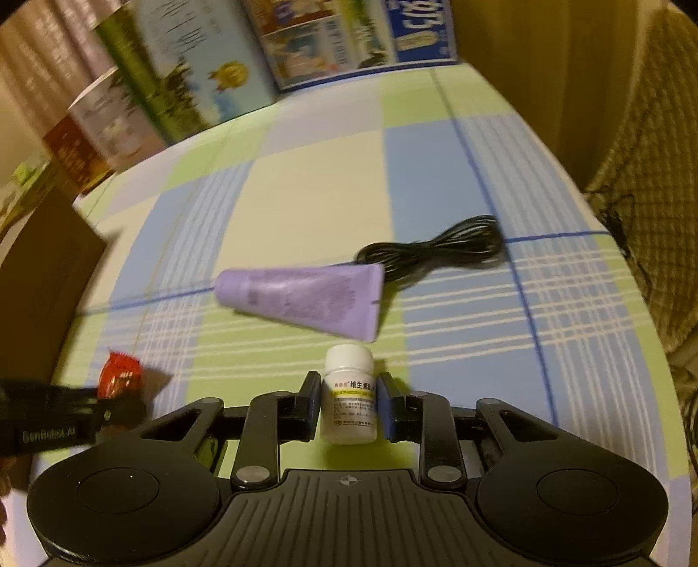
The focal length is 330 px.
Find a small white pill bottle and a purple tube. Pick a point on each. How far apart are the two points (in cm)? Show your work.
Small white pill bottle: at (347, 422), depth ~ 12.4 cm
Purple tube: at (338, 300), depth ~ 19.0 cm
Offset across the image ~ 4.9 cm
Depth offset = 19.0 - 12.4 = 6.6 cm
Total distance = sqrt(offset across the image**2 + depth offset**2) = sqrt(4.9**2 + 6.6**2) = 8.2 cm
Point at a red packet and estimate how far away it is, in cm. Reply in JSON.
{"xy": [122, 374], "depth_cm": 18.1}
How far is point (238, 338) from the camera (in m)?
0.212
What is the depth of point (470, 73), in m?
0.348
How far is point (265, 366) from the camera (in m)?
0.196
